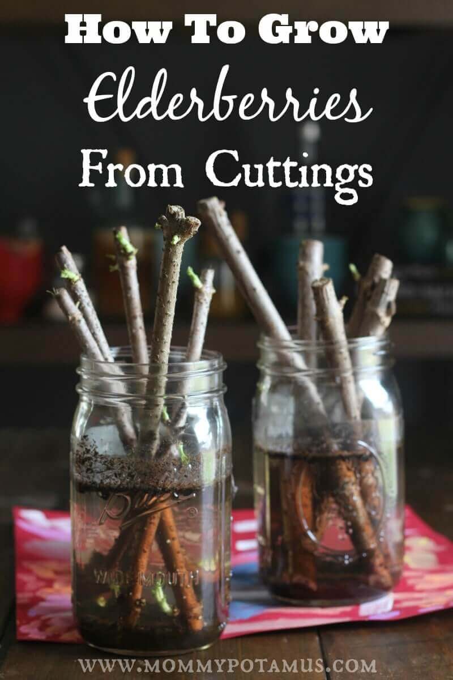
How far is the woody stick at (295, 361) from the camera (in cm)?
93.2
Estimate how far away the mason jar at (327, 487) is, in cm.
92.8
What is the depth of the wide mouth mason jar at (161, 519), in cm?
85.3
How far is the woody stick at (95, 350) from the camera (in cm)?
86.9
